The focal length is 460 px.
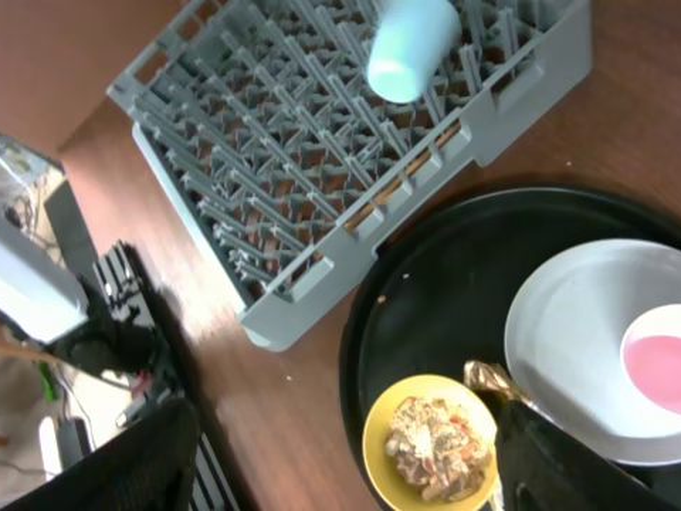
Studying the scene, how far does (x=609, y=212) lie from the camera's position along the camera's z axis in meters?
0.43

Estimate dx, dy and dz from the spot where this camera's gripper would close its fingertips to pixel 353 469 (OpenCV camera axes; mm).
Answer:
(13, 181, 368)

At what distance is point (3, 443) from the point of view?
1816mm

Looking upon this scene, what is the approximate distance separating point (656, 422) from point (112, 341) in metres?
0.54

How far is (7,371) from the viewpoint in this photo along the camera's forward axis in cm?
194.8

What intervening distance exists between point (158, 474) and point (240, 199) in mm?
579

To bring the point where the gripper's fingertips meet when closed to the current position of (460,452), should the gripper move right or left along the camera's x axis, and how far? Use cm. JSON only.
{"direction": "right", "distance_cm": 10.6}

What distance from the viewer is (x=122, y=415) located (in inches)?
22.73

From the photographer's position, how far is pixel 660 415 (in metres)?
0.37

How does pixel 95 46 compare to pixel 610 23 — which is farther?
pixel 95 46

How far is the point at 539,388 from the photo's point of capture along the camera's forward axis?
412 millimetres

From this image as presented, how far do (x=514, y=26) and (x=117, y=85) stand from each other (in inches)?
22.44

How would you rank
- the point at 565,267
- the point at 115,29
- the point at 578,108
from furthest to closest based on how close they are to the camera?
the point at 115,29 > the point at 578,108 > the point at 565,267

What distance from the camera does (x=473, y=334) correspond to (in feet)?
1.50

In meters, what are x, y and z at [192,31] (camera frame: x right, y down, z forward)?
(-0.229, -0.346, 0.709)

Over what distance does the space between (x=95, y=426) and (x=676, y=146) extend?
184.7 centimetres

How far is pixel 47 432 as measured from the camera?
1684 mm

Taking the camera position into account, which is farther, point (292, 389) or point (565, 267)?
point (292, 389)

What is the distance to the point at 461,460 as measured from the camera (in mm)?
406

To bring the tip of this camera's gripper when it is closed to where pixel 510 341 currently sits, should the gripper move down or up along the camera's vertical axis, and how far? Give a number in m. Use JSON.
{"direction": "down", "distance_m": 0.044}

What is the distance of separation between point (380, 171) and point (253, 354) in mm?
269

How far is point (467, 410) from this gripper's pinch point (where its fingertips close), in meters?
0.35

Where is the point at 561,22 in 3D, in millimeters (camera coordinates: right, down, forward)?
(205, -217, 423)

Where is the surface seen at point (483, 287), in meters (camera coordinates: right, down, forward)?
(0.145, 0.033, 0.468)

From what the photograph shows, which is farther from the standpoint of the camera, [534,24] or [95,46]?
[95,46]

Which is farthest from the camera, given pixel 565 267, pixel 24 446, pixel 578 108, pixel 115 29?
pixel 24 446

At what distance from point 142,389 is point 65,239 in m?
1.76
